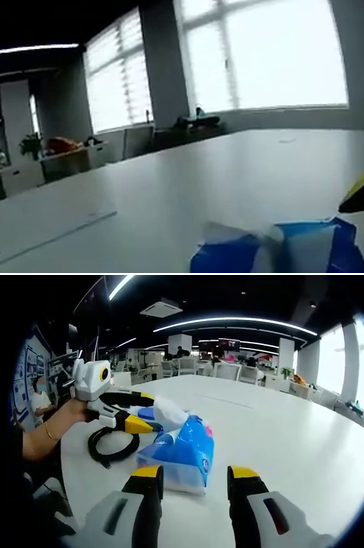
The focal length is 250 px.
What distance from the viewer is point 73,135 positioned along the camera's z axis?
524.1 centimetres

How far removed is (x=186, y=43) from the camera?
303.7cm

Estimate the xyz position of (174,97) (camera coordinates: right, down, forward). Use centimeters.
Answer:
(-9.9, -49.3, 317.9)

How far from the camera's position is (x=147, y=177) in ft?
2.336

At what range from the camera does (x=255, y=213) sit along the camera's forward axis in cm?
35.0

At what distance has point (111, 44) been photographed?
4221 millimetres

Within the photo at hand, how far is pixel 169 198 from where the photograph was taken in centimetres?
48.7

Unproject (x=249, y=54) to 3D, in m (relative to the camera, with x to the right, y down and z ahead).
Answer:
(0.664, -0.855, 2.426)

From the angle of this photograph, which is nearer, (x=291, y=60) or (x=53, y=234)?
(x=53, y=234)

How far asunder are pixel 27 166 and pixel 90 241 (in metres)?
3.144

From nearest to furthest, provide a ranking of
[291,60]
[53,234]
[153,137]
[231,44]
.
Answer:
1. [53,234]
2. [291,60]
3. [231,44]
4. [153,137]

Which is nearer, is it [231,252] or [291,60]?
[231,252]

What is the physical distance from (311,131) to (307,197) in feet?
3.871

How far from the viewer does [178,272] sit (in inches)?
8.98

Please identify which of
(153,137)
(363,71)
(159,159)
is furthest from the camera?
(153,137)

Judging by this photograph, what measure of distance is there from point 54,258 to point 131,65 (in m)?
3.867

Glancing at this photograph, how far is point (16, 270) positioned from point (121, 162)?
89.3cm

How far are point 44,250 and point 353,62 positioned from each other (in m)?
2.164

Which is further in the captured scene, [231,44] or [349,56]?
[231,44]

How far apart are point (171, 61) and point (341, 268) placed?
3205 mm

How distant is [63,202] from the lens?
580mm

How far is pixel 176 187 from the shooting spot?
56.1cm

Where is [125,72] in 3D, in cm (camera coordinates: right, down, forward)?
(-92.0, -107.1, 400.7)
